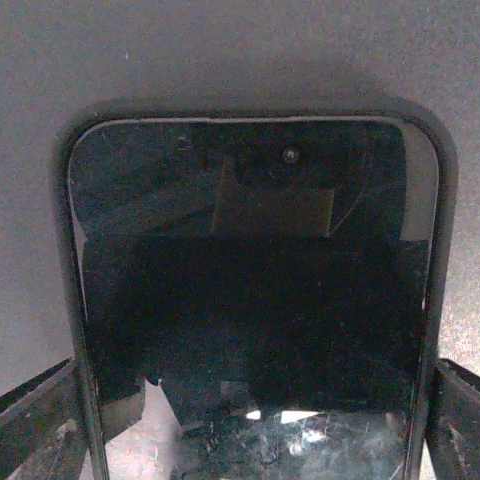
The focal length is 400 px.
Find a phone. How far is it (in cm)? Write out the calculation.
Pixel: (255, 252)
Edges: (84, 297), (425, 297)
Apparent size = 425 - 84 = 341 px
Real size ~ 7.5 cm
Distance from the camera = focal length * real size / apparent size = 400 * 7.5 / 341 = 8.8 cm
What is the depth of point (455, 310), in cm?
8.9
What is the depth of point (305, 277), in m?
0.085
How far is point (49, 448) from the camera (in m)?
0.071
